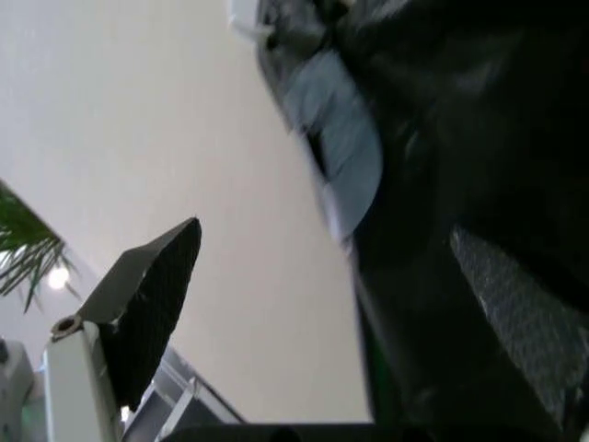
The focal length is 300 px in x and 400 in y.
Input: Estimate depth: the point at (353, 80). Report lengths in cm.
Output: It's about 15.4 centimetres away.
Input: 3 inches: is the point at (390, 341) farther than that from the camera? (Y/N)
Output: Y
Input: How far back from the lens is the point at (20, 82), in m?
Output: Maybe 0.403 metres.
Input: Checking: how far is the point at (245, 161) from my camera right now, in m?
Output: Approximately 0.273 metres.
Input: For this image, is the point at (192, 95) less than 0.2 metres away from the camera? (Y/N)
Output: N
